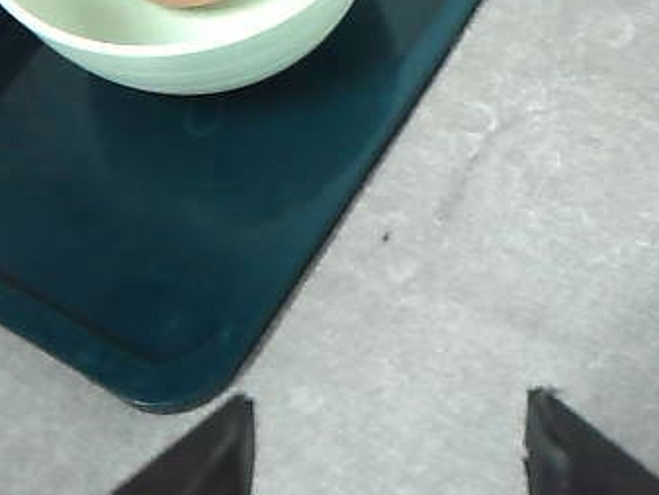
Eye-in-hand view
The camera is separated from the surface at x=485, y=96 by 12.3 inches.
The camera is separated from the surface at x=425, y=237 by 11.5 inches.
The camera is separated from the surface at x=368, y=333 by 11.1 inches.
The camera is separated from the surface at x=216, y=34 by 12.9 inches.
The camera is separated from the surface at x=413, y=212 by 11.7 inches.
